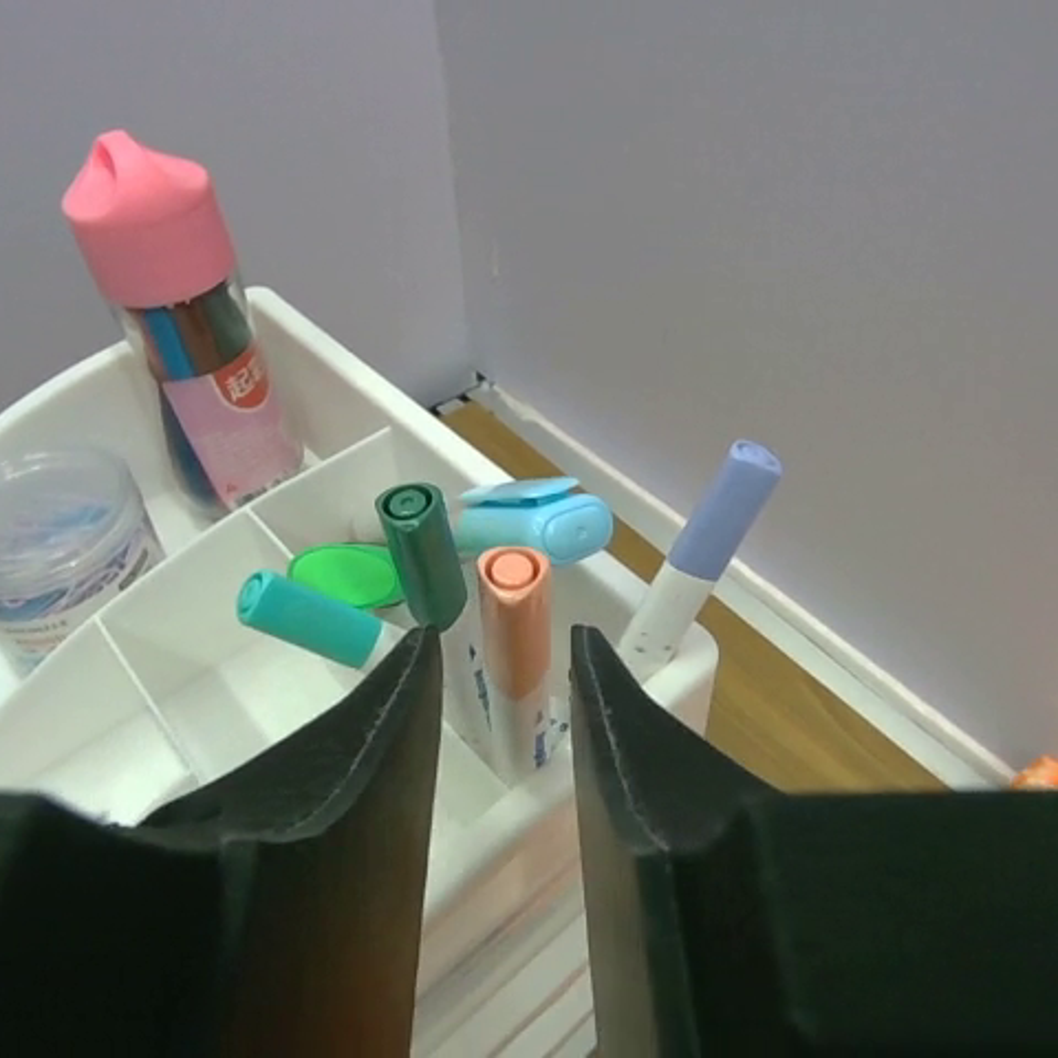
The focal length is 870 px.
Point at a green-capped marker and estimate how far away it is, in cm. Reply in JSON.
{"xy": [408, 508], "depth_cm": 16.4}
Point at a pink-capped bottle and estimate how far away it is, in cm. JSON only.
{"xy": [144, 214], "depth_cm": 24.1}
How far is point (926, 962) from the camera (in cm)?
3.0
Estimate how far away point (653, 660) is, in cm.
20.3
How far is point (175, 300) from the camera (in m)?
0.258
